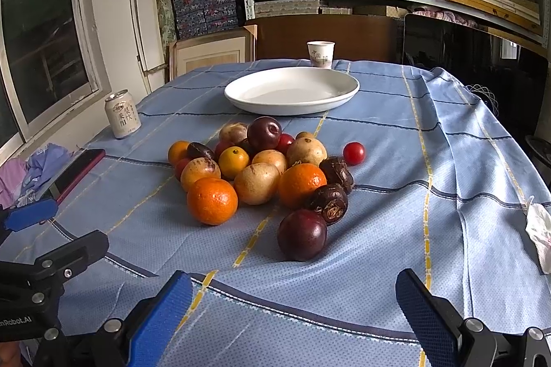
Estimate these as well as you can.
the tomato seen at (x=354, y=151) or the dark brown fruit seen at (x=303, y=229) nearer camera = dark brown fruit
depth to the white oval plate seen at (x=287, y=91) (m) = 0.496
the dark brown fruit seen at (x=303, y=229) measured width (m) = 0.038
